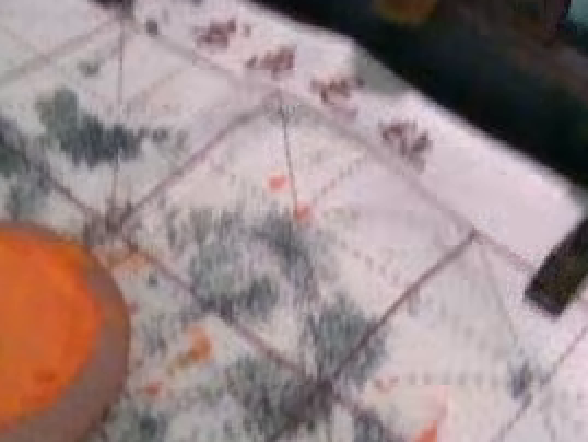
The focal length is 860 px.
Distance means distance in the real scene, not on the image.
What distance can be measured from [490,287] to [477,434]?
0.063 meters

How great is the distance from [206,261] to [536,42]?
0.143 m

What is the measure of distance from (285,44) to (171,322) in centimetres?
16.2

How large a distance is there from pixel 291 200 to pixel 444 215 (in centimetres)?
5.9

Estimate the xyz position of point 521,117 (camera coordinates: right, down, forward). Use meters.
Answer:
(0.096, -0.045, 0.390)

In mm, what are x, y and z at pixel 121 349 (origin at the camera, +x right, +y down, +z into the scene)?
(-55, 41, 271)

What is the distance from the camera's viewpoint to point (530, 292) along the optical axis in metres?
0.323

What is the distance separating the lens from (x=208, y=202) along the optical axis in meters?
0.334

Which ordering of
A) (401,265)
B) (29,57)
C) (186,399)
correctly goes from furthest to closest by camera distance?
(29,57) > (401,265) > (186,399)

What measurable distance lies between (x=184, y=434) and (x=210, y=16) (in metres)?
0.224

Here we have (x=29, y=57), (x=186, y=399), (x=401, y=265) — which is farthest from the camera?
(x=29, y=57)

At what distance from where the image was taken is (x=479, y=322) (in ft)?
1.011

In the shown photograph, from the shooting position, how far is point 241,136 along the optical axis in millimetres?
356

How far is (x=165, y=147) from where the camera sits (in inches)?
13.86

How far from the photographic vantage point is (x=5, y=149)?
0.342m

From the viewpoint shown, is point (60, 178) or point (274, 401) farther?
point (60, 178)

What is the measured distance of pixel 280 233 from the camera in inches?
12.78

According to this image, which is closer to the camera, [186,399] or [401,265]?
[186,399]

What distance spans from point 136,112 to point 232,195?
0.214ft

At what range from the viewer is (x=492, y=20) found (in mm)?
334

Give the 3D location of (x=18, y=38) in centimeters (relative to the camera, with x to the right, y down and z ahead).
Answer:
(-13.0, -8.7, 39.2)

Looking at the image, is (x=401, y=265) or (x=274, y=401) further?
(x=401, y=265)

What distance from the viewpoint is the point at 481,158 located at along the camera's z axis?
1.212ft
